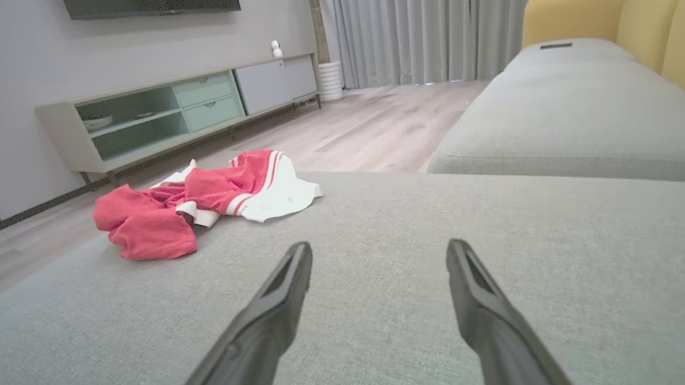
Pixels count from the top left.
Question: What is the depth value of the spot at column 192, row 52 (centimetres)? No need to be exact. Digits only.
Answer: 266

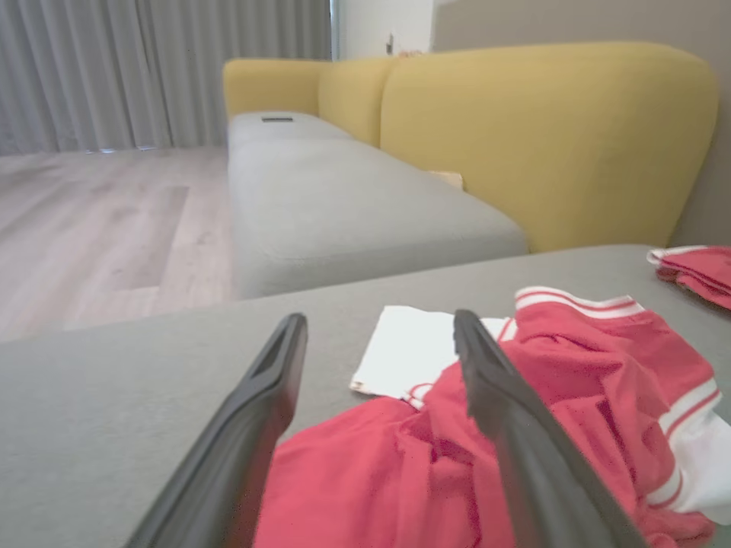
Question: What is the depth value of the spot at column 495, row 189 (centimetres)? No need to be exact. Digits only.
Answer: 91

